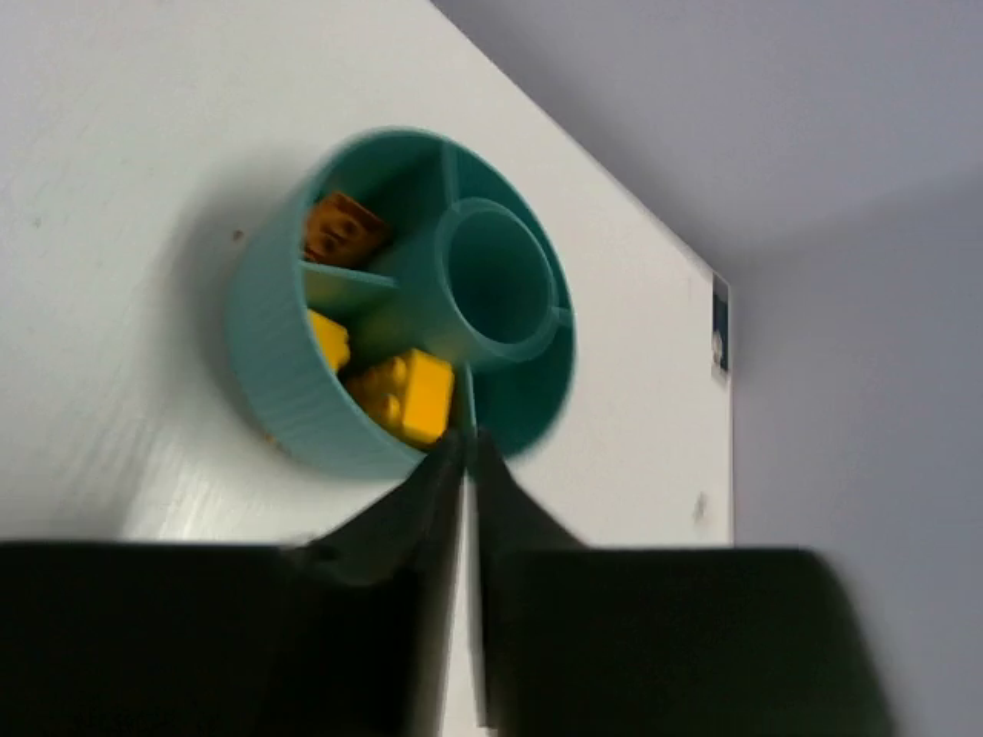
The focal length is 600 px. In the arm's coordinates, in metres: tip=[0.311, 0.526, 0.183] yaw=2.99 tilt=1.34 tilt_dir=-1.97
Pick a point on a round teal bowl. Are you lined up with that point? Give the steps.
Round teal bowl: pixel (466, 287)
Spot straight below the gripper: (205, 504)
Gap right in the picture ≈ 0.071 m
Gap up in the picture ≈ 0.101 m
Picture right, in the arm's axes = (cos(yaw), sin(yaw)) = (cos(2.99), sin(2.99)) = (-0.989, 0.151)
Picture up, in the arm's axes = (-sin(yaw), cos(yaw)) = (-0.151, -0.989)
Move = gap right × picture right + gap up × picture up = 0.071 × (-0.989, 0.151) + 0.101 × (-0.151, -0.989) = (-0.085, -0.089) m
Goal = tip + move = (0.311, 0.526) + (-0.085, -0.089) = (0.226, 0.437) m
Length of the move = √((-0.085)² + (-0.089)²) = 0.123 m
Lined up (within 0.02 m)? 0.123 ≥ 0.02, so no
